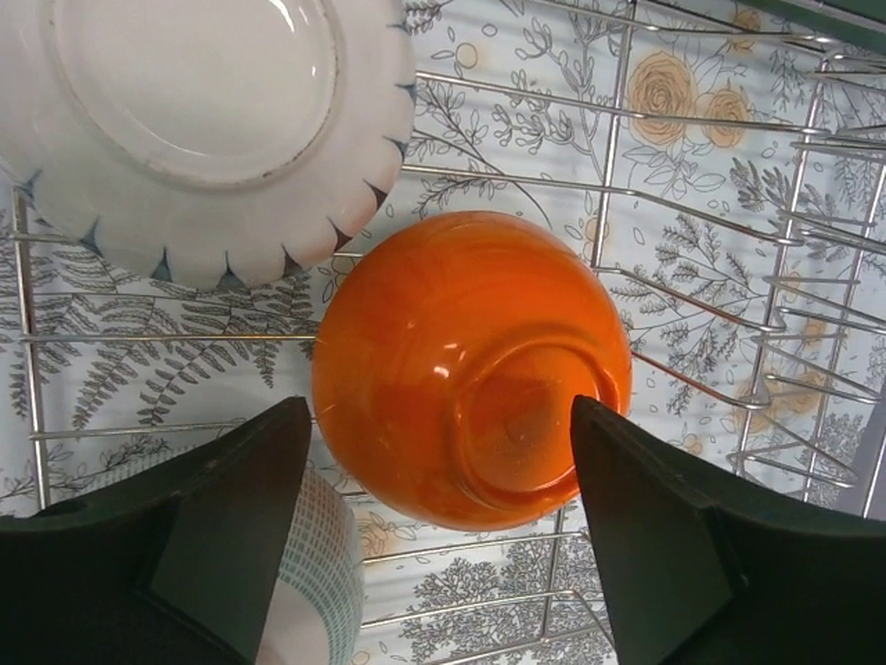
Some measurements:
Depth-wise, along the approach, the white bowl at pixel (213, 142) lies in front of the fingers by 2.3 centimeters.
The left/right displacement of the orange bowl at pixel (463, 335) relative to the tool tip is 0.7 centimeters to the right.
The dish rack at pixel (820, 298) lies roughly 27.6 centimeters from the fingertips.
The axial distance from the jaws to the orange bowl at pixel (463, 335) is 1.7 centimeters.
